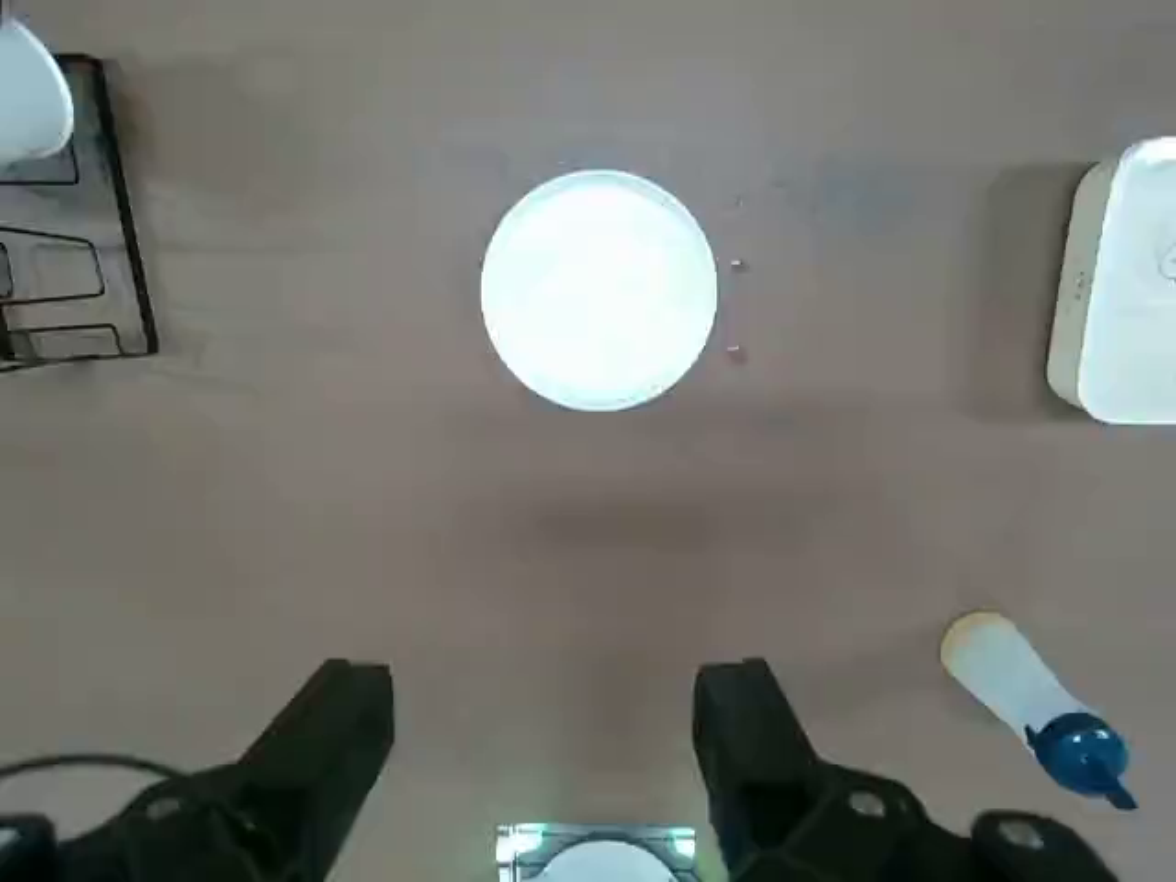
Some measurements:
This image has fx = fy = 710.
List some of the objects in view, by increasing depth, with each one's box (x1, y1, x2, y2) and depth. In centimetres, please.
1. white plastic container: [1047, 138, 1176, 424], 50.9 cm
2. white round plate: [481, 171, 718, 412], 56.5 cm
3. black metal dish rack: [0, 55, 160, 373], 58.3 cm
4. white plastic container: [941, 612, 1090, 746], 59.1 cm
5. clear bottle with blue cap: [941, 612, 1137, 810], 59.4 cm

